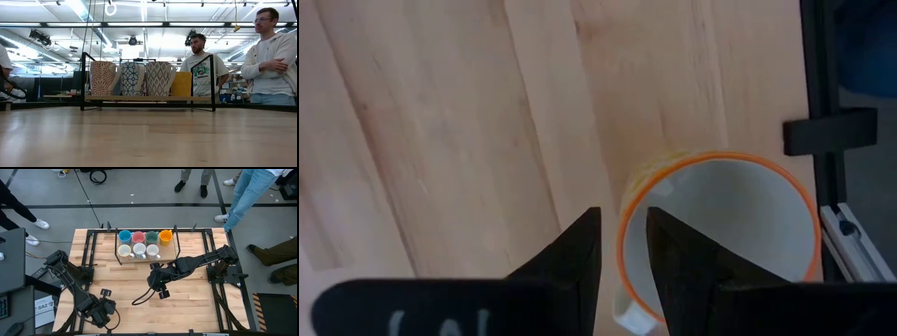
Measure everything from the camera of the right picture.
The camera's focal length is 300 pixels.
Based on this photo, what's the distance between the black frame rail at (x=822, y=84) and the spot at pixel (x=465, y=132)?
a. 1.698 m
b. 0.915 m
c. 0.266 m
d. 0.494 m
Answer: c.
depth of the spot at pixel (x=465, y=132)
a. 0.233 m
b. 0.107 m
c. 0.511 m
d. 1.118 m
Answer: a.
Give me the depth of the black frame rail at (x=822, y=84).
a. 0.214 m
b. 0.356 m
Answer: a.
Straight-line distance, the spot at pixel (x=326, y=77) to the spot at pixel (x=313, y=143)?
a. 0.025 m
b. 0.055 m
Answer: b.
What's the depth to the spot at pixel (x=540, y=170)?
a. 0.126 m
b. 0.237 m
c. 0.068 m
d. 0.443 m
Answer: b.
